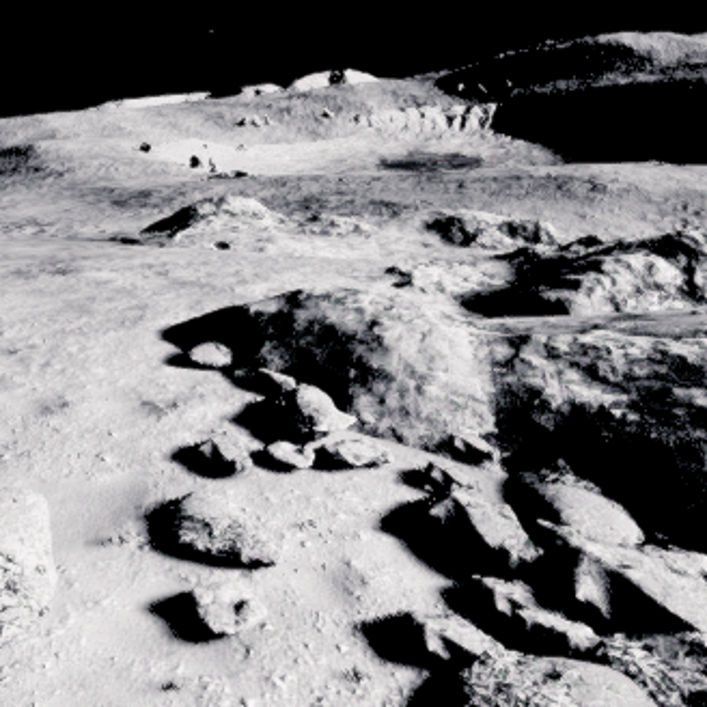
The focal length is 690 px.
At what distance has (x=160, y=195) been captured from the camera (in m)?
78.8

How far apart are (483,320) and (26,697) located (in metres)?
15.8

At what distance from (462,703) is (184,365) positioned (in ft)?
22.7

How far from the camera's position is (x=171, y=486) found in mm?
6141

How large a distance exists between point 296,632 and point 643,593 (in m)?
2.69

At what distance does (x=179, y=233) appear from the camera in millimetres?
30565

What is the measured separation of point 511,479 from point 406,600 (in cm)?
331

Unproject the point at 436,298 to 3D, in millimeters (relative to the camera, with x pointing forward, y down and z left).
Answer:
(21568, -1480, -2445)

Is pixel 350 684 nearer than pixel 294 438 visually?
Yes

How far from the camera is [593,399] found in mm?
9103

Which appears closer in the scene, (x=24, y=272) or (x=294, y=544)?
(x=294, y=544)

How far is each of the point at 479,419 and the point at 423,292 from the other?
1342 centimetres

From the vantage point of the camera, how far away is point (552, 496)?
7125mm

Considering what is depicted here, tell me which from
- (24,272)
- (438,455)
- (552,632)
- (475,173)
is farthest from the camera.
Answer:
(475,173)

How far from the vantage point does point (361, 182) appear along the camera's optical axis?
71886 mm

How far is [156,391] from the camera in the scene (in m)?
8.43

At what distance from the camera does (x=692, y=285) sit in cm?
2027

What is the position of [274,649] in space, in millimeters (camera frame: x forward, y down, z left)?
(4241, 1948, 519)

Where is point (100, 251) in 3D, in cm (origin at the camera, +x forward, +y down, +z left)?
(2520, -346, 906)

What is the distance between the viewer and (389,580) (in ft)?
17.4

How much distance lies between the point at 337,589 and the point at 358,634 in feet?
1.76

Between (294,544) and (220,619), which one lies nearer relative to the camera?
(220,619)

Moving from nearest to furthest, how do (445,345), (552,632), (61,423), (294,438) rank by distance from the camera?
(552,632), (61,423), (294,438), (445,345)
